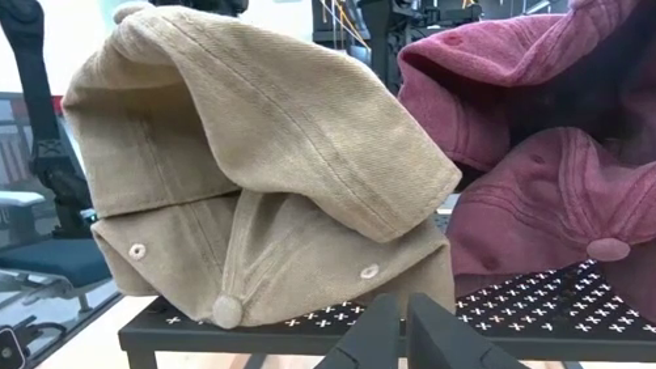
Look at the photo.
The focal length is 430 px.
the tan hat at (271, 178) separation from fingertips: 10.3 cm
fingertips to the little button at (609, 249): 17.2 cm
the maroon hat at (609, 104) along-axis offset from the gripper tips: 17.9 cm
lateral correction for the maroon hat at (609, 104): right by 14.1 cm
Cam view up-or-down from the tool axis for the maroon hat at (609, 104): up
